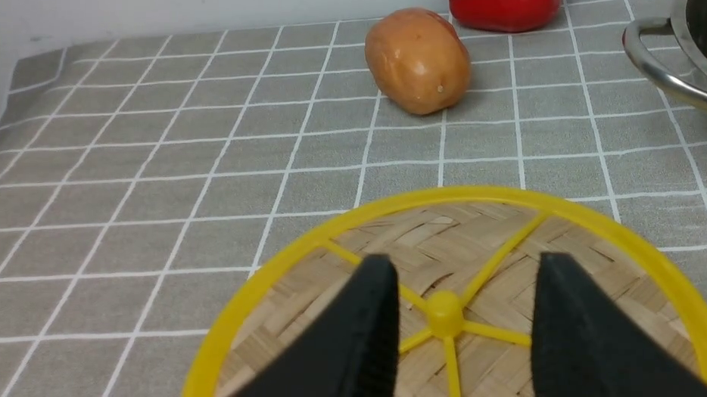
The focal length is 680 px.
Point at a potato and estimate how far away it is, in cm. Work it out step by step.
Location: (416, 54)
Opposite edges: (389, 14), (446, 108)
Size in pixels = sqrt((446 - 389)**2 + (108 - 14)**2) = 110 px
Actual size ~ 7.3 cm
Depth = focal length * actual size / size in pixels = 680 * 7.3 / 110 = 45.1 cm
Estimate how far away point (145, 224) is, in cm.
38.6
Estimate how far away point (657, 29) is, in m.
0.380
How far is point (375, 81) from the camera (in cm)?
44.5
